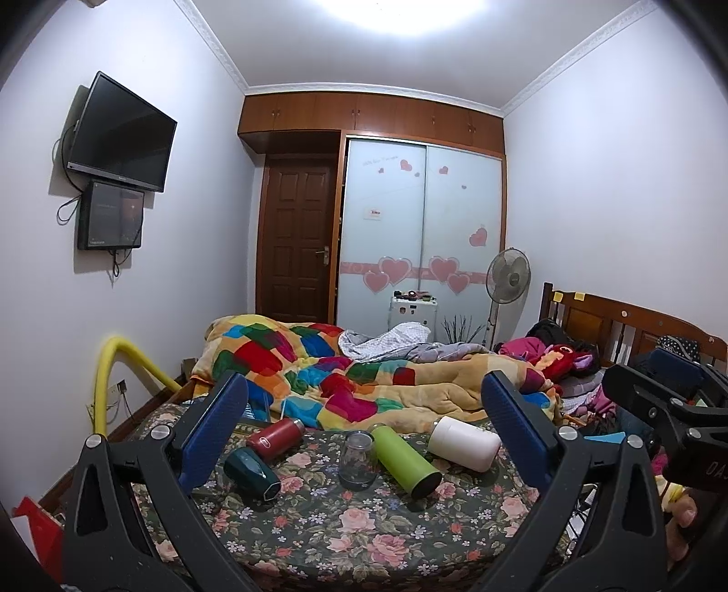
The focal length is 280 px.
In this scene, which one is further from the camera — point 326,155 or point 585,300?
point 326,155

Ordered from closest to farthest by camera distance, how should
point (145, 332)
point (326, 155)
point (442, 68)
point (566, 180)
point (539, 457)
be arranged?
point (539, 457)
point (145, 332)
point (566, 180)
point (442, 68)
point (326, 155)

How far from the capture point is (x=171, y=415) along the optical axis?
1.894 feet

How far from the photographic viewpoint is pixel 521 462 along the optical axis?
69mm

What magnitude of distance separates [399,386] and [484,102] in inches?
103.83

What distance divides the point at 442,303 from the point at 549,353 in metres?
1.344

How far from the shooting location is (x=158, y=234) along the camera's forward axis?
1284mm

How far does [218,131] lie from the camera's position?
1758 millimetres

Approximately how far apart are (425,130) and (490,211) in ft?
3.104

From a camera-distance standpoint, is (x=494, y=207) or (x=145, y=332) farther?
(x=494, y=207)

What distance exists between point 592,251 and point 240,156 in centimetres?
297.6

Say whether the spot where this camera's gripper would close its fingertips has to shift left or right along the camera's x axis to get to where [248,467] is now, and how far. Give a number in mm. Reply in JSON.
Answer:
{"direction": "left", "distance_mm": 187}

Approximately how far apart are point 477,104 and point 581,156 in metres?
1.362

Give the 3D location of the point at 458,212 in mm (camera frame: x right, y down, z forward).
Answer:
(832, -712, 2313)

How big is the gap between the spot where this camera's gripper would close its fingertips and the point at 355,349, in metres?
1.128

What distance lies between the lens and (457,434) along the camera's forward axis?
1.488ft

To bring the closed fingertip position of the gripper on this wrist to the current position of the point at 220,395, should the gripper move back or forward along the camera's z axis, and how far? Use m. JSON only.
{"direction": "back", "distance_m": 0.042}

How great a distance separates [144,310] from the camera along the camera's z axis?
119.9 centimetres

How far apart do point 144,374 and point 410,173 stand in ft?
8.131

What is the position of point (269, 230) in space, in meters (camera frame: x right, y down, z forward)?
(-1.053, -0.688, 2.898)

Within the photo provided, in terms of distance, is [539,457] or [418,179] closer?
[539,457]

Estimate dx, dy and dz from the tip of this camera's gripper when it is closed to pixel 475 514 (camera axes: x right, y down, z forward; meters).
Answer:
(0.183, 0.331, 0.196)

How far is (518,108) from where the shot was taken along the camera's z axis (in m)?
1.843

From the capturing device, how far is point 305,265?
296.0cm

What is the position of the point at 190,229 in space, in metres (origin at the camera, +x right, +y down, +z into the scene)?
(-1.227, -0.446, 1.654)

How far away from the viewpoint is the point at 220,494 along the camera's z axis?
13.23 inches

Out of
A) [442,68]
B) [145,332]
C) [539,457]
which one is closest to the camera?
[539,457]
